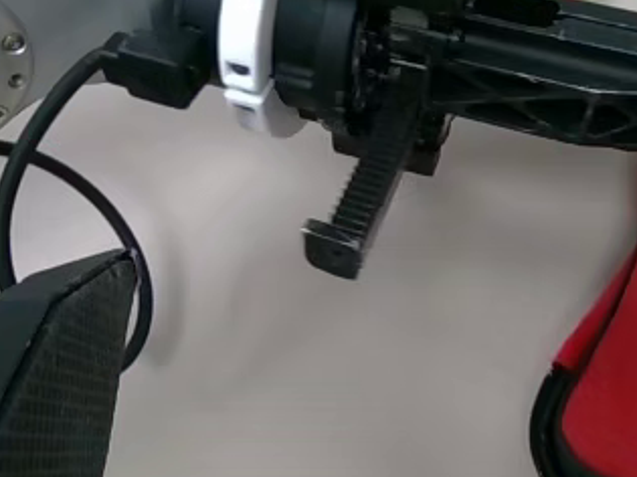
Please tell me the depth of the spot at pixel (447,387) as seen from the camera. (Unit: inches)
Estimated at 9.8 in.
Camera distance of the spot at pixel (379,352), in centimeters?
Depth: 26.0 cm.
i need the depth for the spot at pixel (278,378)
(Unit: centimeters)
Approximately 26.5 cm.
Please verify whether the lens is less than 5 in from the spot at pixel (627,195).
no
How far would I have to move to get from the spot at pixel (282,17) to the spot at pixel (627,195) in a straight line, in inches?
5.7 in or so.
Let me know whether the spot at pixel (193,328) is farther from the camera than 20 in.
no
